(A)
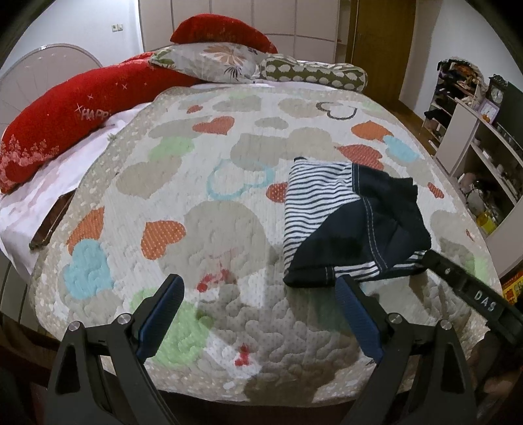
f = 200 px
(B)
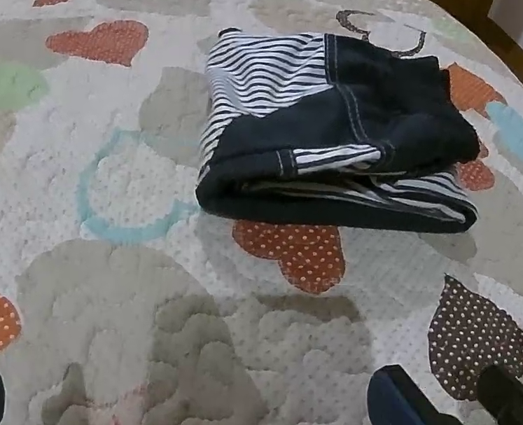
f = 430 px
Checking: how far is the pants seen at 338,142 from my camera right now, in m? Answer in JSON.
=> {"estimate_m": 0.20}
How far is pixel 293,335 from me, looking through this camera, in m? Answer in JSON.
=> {"estimate_m": 0.19}
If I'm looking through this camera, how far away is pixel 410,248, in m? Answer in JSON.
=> {"estimate_m": 0.24}
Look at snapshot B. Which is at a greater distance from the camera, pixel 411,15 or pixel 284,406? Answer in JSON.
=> {"estimate": "pixel 411,15"}
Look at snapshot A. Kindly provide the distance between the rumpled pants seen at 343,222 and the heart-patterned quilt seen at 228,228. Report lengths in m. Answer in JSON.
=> {"estimate_m": 0.13}
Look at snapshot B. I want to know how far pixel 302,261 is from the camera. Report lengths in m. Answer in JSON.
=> {"estimate_m": 0.22}
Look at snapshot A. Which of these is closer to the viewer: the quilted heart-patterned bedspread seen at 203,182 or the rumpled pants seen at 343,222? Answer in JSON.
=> {"estimate": "rumpled pants"}
